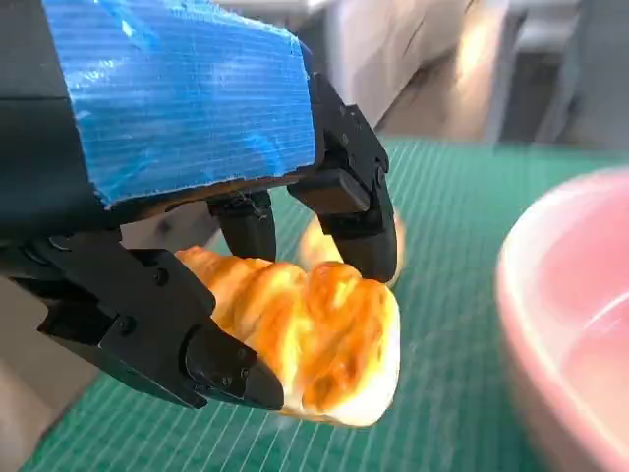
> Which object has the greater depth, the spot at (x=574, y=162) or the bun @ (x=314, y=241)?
the spot at (x=574, y=162)
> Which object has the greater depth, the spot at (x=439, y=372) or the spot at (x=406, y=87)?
the spot at (x=406, y=87)
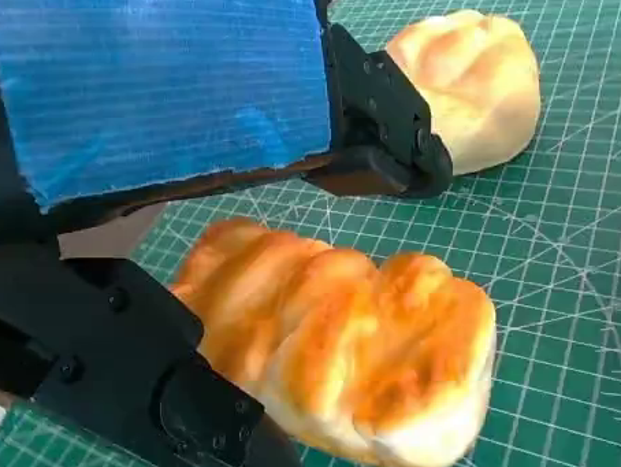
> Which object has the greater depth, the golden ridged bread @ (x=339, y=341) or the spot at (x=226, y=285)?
the spot at (x=226, y=285)
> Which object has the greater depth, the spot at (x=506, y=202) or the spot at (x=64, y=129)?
the spot at (x=506, y=202)
